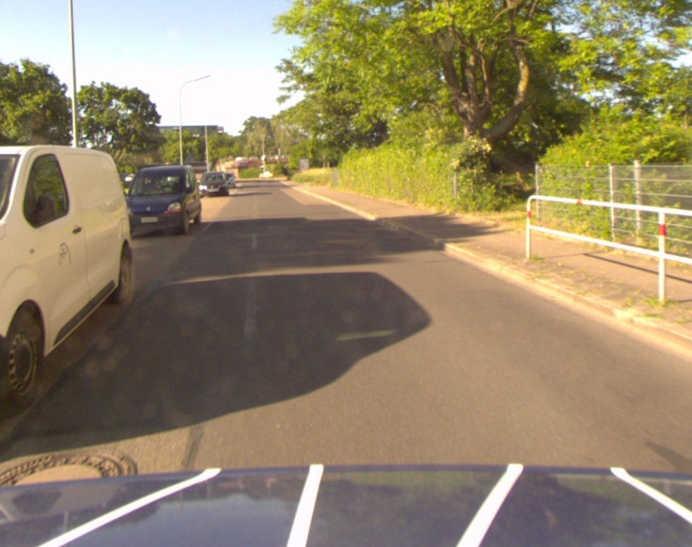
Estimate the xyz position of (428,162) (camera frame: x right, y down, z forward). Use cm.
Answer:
(263, -360, 1872)

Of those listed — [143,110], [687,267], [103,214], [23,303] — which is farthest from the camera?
[143,110]

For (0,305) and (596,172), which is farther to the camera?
(596,172)

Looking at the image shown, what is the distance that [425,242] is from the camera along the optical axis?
1248 cm

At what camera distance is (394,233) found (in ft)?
49.6

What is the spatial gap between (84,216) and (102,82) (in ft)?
253

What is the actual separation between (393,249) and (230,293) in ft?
16.1

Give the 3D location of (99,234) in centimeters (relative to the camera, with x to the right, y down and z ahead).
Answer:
(-259, -41, 603)

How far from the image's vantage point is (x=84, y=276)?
17.9 ft

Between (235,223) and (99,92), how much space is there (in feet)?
222

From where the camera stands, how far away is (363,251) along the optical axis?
11809 mm

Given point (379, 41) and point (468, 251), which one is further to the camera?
point (379, 41)

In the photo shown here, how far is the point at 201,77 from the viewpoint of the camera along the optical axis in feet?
140

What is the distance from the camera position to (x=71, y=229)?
5.22 meters

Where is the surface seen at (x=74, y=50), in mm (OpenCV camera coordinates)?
(-8362, -6797, 16776)

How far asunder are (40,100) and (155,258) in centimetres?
4181

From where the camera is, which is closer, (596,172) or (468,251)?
(596,172)

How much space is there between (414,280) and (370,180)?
20.3 metres

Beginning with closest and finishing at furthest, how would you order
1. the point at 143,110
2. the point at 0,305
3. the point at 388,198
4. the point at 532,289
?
the point at 0,305, the point at 532,289, the point at 388,198, the point at 143,110

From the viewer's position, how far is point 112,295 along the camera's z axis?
21.2 ft

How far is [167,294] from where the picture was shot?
27.1 feet

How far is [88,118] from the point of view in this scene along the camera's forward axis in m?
72.5

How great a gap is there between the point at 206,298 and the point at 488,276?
4190 millimetres
